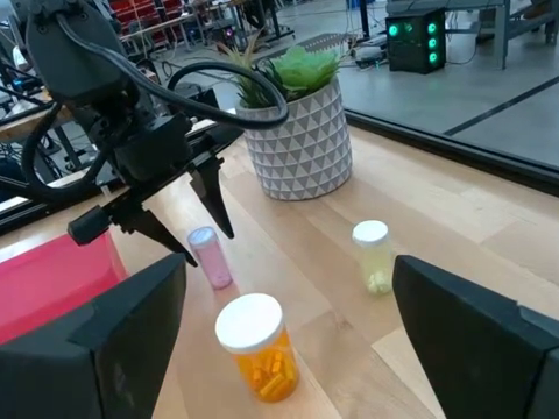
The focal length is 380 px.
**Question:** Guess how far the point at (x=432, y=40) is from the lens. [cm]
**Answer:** Looks like 369.6cm.

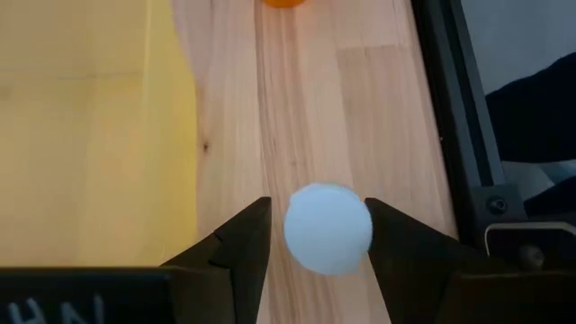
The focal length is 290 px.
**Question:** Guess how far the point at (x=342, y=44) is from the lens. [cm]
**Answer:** Looks like 17.3cm.

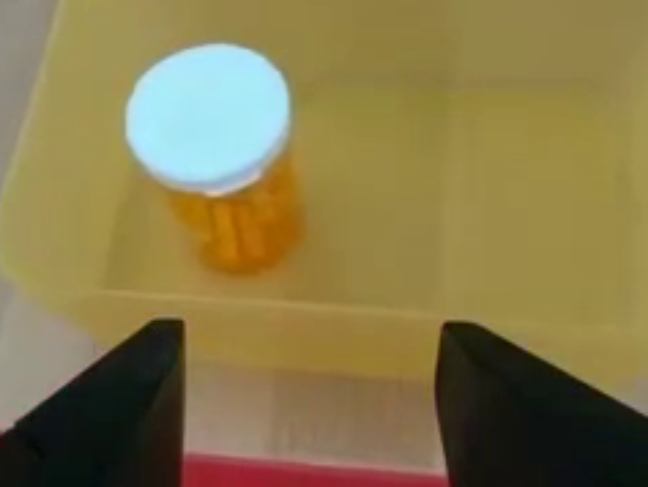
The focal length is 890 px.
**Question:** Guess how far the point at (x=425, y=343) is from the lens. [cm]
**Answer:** Looks like 22.8cm.

